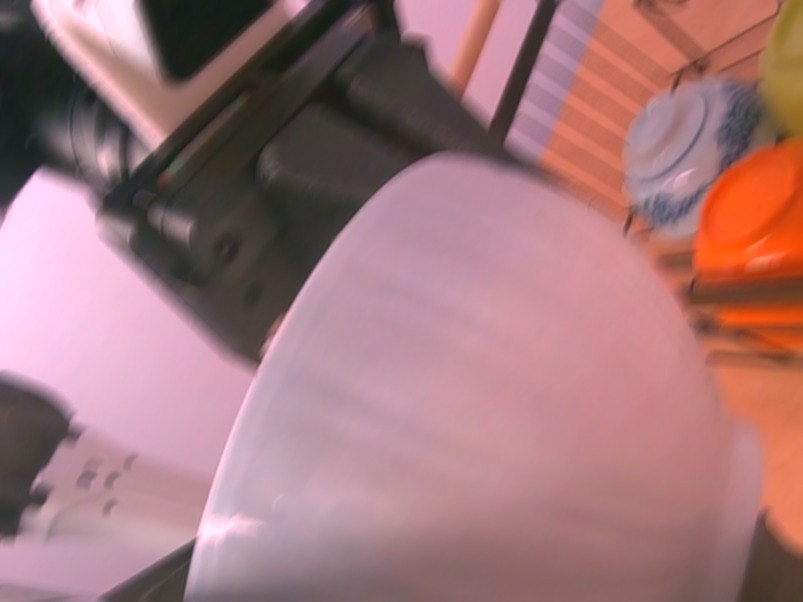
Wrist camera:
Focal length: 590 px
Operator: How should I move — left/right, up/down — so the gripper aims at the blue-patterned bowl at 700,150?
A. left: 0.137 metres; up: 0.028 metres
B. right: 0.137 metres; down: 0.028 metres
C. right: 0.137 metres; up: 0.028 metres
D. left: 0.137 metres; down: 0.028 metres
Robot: C.
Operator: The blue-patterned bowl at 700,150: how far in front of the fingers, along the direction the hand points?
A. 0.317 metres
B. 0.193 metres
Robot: A.
